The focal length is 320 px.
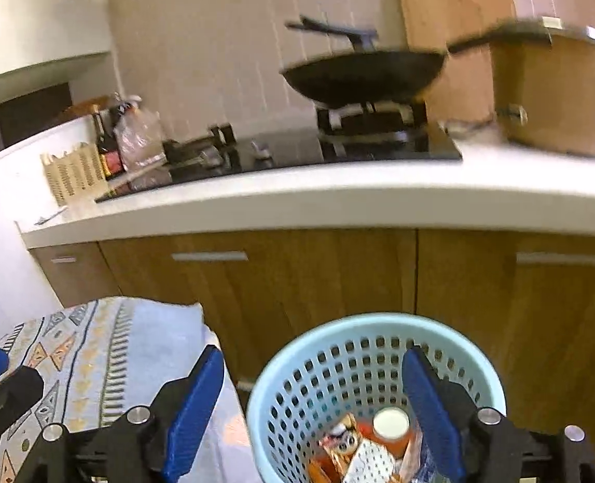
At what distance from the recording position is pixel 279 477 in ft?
0.750

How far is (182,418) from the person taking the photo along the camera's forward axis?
72mm

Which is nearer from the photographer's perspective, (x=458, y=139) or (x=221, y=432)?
(x=221, y=432)

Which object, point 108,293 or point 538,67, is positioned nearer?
point 538,67

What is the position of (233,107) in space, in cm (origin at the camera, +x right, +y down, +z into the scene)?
(-20.6, -43.4, 95.0)

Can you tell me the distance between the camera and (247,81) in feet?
2.940

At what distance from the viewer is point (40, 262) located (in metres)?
0.714

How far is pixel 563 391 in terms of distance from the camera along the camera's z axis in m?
0.393

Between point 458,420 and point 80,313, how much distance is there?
0.542m

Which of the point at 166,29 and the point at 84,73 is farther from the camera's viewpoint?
the point at 84,73

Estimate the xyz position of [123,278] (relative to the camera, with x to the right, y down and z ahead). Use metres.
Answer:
(-0.369, 0.069, 0.600)

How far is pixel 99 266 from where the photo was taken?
606 millimetres

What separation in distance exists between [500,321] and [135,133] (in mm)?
1138

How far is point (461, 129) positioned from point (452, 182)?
0.350 m

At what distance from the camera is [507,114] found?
0.434m

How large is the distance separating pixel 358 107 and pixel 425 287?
39.9 cm

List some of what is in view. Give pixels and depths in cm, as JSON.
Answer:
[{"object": "trash", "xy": [369, 466], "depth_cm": 32.9}, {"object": "bin", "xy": [265, 404], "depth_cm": 31.9}]

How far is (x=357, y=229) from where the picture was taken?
386 mm
